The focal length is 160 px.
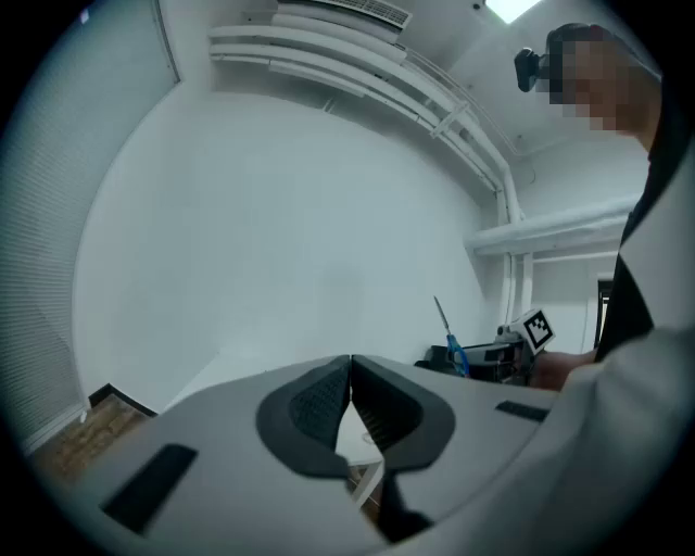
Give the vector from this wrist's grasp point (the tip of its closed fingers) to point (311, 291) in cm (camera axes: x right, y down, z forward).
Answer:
(-21.7, 2.9, 78.2)

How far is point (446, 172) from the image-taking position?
1382mm

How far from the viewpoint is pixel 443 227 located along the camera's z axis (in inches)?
50.57

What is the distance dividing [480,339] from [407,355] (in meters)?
1.05

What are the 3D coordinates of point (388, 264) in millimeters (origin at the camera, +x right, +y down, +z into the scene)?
(261, -82, 1066)

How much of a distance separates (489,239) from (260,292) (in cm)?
187.8

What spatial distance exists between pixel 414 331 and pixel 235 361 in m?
1.16

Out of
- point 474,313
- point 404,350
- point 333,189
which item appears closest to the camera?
point 333,189

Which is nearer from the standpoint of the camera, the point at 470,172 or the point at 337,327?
the point at 337,327

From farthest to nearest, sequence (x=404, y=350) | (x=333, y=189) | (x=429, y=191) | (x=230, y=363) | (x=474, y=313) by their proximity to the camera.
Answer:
(x=474, y=313) > (x=429, y=191) > (x=404, y=350) > (x=333, y=189) > (x=230, y=363)

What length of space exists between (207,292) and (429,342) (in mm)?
1518

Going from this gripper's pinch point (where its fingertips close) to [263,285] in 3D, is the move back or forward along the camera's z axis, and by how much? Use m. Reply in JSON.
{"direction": "forward", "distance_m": 0.699}

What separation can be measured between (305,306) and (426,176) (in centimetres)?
147.2

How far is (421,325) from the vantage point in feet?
3.75

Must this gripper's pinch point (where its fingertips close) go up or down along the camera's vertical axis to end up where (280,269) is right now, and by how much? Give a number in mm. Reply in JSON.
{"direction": "up", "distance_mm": 91}

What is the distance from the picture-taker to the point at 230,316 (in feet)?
2.43

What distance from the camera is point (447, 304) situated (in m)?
1.25

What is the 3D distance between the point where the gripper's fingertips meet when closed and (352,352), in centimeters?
94.0

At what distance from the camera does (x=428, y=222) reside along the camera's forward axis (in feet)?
4.01

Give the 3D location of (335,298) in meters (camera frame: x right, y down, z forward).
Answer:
(-0.080, 0.123, 0.935)

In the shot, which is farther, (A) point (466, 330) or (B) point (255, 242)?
(A) point (466, 330)

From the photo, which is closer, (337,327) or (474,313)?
(337,327)

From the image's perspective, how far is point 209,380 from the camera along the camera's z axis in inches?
19.17

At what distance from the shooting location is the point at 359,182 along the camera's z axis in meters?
1.03

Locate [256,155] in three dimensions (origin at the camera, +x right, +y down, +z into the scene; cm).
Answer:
(-57.3, -75.6, 80.4)

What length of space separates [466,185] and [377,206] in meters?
1.36

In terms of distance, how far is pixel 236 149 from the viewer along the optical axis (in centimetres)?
75.6
